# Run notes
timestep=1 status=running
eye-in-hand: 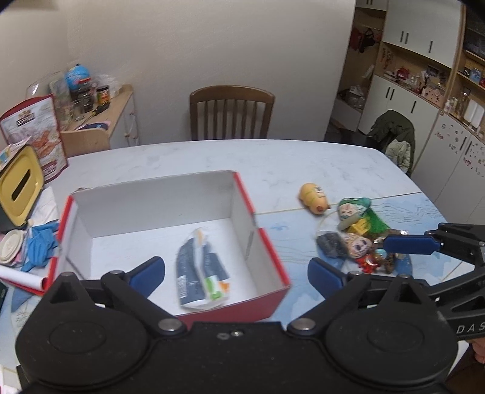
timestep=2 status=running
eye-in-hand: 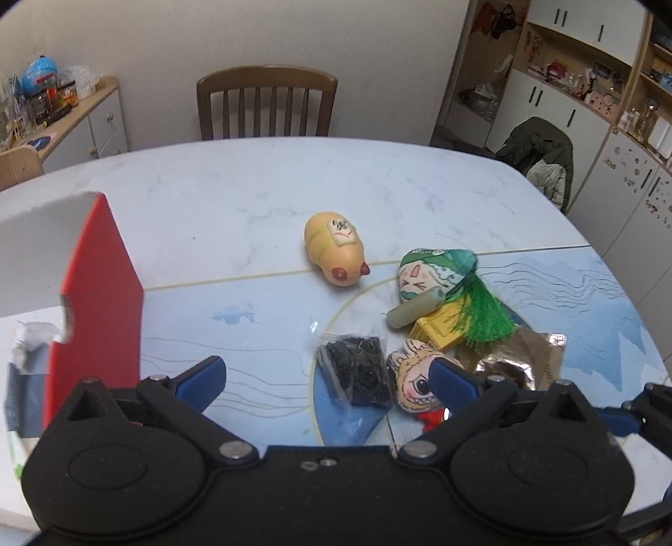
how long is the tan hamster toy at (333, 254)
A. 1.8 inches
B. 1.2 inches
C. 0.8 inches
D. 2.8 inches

D

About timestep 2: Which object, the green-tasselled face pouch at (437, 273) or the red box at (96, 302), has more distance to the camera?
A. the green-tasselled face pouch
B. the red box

A

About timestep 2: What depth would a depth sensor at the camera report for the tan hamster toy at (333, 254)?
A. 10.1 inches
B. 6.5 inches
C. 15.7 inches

A

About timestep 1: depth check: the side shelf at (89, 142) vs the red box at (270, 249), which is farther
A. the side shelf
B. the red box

A

